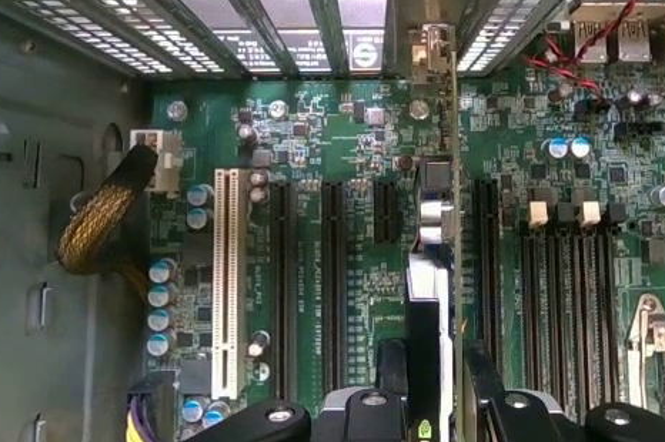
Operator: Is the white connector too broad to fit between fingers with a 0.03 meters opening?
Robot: No.
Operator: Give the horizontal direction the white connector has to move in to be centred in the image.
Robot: Right.
